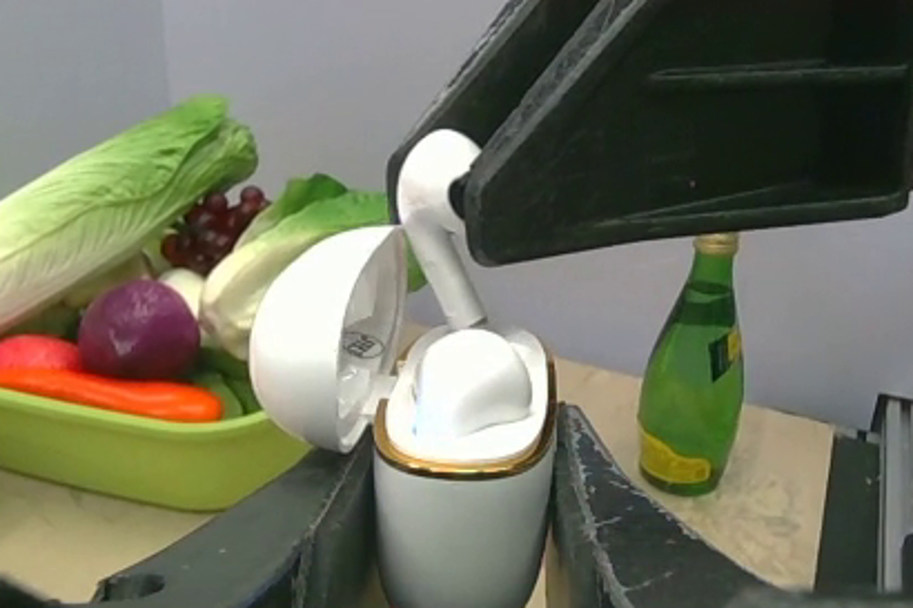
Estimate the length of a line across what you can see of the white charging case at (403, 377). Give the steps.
Actual span ≈ 5.2 cm
Edges: (318, 245), (534, 580)
Span in pixels = √((534 - 318)² + (580 - 245)²) = 399 px
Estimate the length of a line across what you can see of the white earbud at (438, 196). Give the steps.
Actual span ≈ 2.7 cm
Edges: (437, 130), (442, 308)
Span in pixels = √((442 - 437)² + (308 - 130)²) = 178 px
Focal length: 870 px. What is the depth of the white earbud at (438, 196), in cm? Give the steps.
Depth = focal length · actual span / span in pixels = 870 · 2.7 / 178 = 13.2 cm
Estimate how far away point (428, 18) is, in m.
0.76
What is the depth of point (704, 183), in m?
0.14
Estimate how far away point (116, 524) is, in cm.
53.0
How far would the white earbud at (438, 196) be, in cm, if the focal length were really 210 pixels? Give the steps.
Depth = focal length · actual span / span in pixels = 210 · 2.7 / 178 = 3.2 cm
